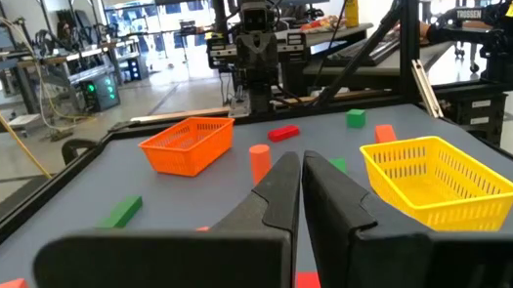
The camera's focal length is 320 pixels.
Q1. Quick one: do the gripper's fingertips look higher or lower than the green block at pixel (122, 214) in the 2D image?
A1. In the 2D image, the gripper's fingertips appear higher than the green block at pixel (122, 214).

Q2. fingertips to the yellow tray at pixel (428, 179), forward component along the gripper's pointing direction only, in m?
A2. About 0.282 m, forward only.

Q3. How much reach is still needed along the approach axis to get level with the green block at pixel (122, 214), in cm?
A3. That'd be 25.6 cm.

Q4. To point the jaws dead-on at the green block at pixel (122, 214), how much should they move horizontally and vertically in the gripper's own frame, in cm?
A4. Move the gripper 20.9 cm left and 21.5 cm down.

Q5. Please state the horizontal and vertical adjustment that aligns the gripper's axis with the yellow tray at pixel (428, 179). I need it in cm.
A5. The alignment correction needed for the yellow tray at pixel (428, 179) in the gripper's own frame is 20.8 cm right and 17.5 cm down.

